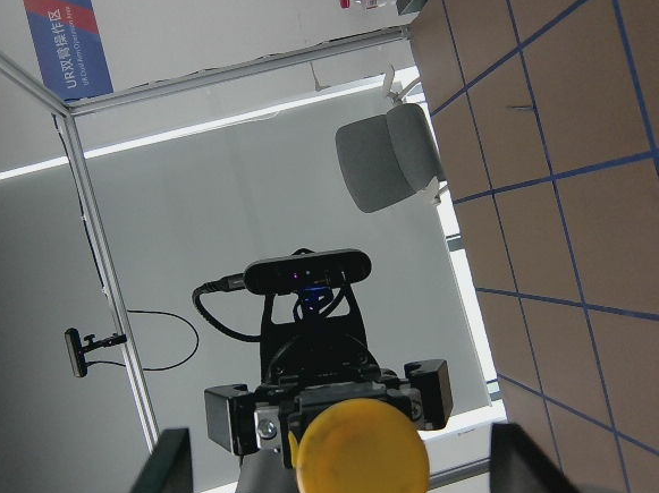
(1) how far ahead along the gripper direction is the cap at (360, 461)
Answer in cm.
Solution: 1.5 centimetres
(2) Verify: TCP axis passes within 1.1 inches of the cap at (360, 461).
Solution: yes
